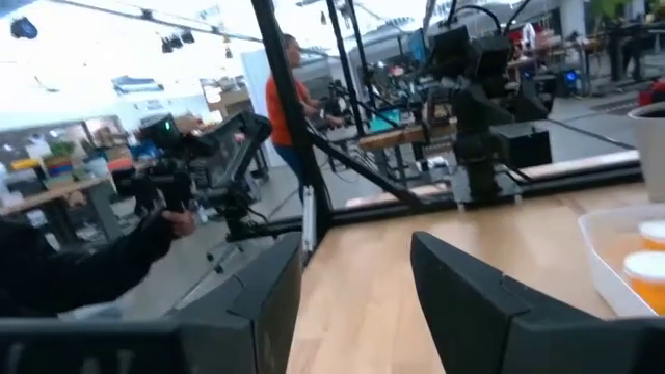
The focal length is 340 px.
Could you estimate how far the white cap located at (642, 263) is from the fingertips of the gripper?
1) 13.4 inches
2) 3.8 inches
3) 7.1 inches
1
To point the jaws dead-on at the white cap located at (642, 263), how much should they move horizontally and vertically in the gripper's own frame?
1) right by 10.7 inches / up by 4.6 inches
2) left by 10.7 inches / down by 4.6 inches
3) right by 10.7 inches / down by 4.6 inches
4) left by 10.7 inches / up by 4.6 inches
3
